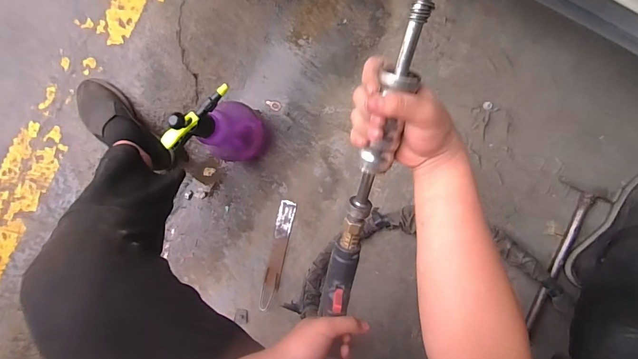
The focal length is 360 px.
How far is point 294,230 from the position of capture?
2.707 ft

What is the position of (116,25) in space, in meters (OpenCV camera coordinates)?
(-0.487, -0.371, 0.856)

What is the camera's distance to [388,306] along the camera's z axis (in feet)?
2.55

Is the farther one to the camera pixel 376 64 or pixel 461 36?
pixel 461 36

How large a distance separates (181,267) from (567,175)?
91.1 cm

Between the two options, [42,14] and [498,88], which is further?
[42,14]

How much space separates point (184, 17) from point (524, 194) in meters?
0.86

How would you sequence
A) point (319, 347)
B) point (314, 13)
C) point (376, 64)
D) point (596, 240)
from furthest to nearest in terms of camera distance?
point (314, 13), point (596, 240), point (319, 347), point (376, 64)

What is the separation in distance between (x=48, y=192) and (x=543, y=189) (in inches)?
45.99

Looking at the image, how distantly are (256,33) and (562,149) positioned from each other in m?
0.72

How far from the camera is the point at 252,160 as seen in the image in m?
0.87

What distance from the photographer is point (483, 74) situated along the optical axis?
0.74m

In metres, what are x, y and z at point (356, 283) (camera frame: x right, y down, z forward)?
(0.085, 0.234, 0.802)

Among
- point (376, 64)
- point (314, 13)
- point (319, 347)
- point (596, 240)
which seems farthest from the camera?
point (314, 13)

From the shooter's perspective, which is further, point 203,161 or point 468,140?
point 203,161

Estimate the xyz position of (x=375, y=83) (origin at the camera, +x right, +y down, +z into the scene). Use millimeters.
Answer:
(61, -103, 380)

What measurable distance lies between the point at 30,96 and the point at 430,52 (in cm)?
99.9

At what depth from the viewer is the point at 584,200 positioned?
70.4 cm

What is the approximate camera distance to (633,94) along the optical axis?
2.298 ft

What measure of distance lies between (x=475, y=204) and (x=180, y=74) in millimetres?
747

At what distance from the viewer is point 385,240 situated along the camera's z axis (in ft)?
2.60

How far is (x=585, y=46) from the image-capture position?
28.18 inches

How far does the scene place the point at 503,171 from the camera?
29.57 inches
